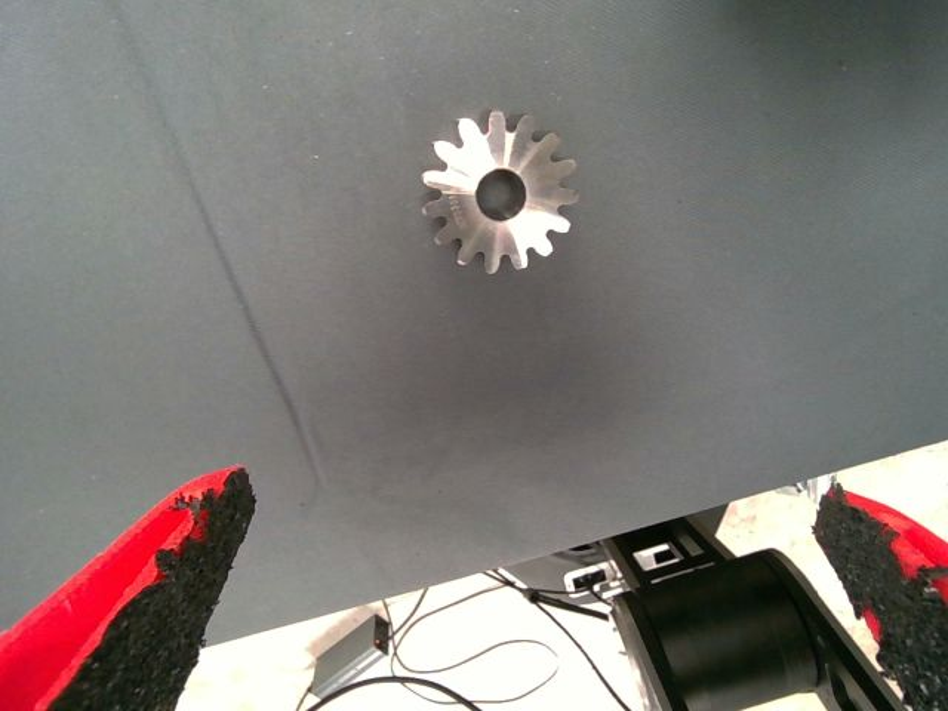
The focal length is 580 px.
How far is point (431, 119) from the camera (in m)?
0.207
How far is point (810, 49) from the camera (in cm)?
21.4
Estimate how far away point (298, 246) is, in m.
0.218
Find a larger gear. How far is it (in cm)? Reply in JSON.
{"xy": [501, 194], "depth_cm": 19.2}
